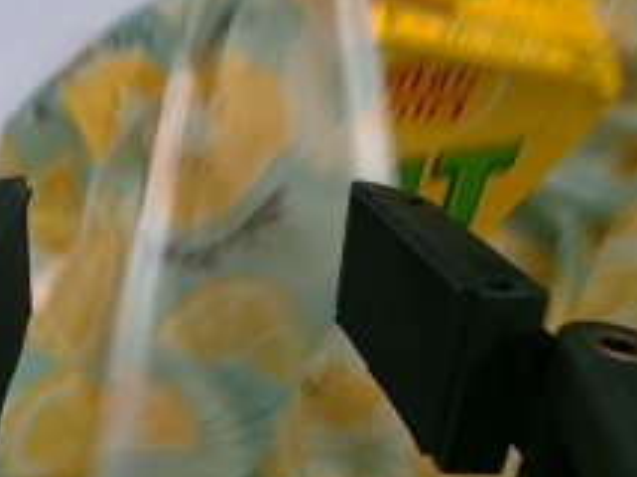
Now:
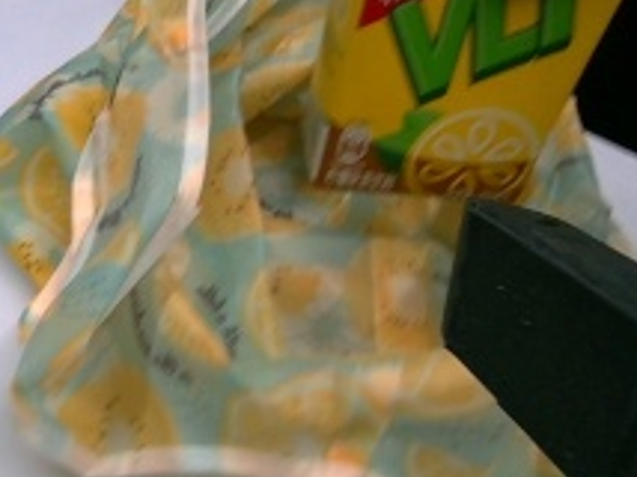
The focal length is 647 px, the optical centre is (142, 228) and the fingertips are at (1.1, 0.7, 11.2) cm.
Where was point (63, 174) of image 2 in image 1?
[74, 195]
